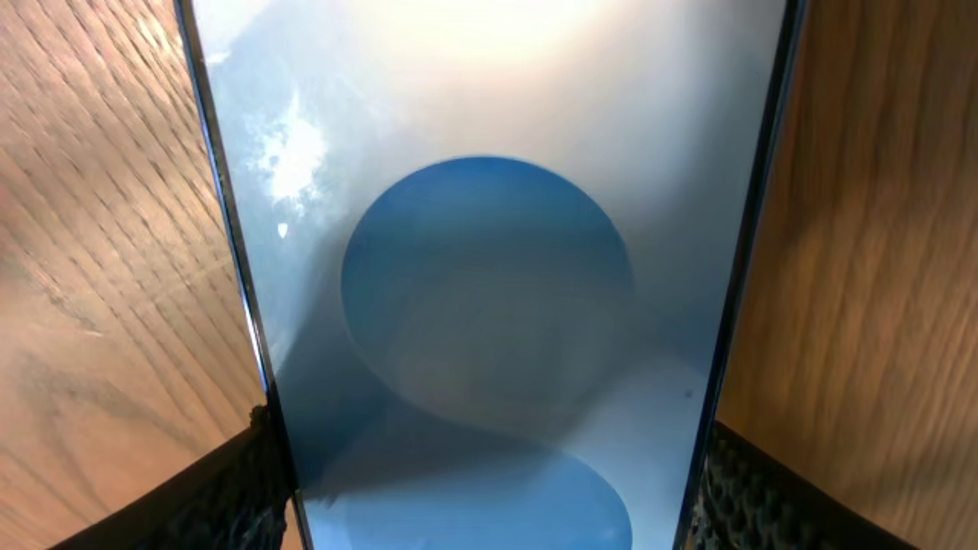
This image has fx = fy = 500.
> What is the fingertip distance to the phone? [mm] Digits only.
56
